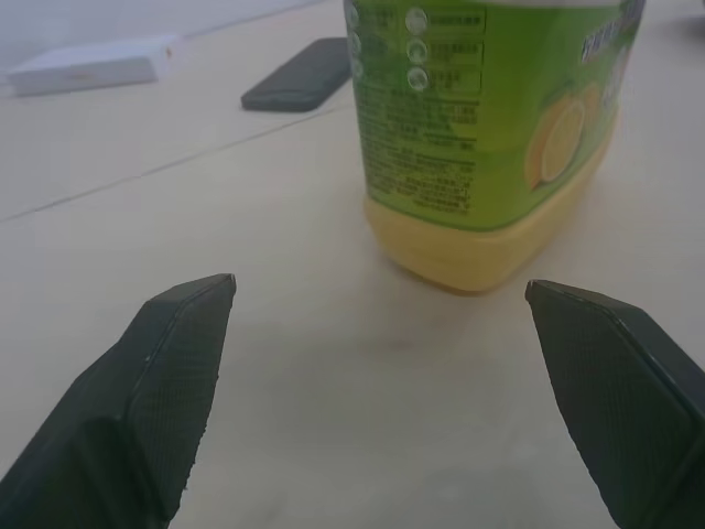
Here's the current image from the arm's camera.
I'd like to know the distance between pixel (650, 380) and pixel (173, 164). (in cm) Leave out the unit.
28.2
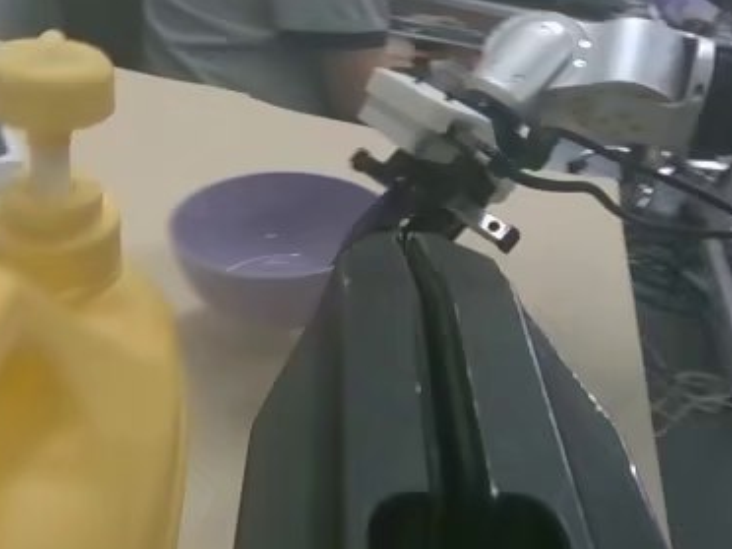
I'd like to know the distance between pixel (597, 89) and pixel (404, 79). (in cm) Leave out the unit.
9.7
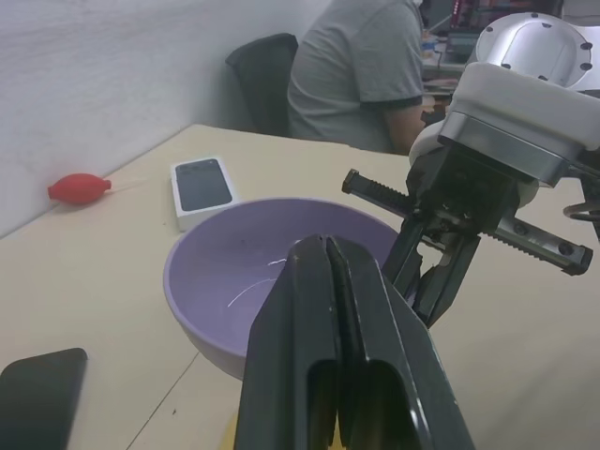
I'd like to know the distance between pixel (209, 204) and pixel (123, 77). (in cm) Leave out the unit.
29.3
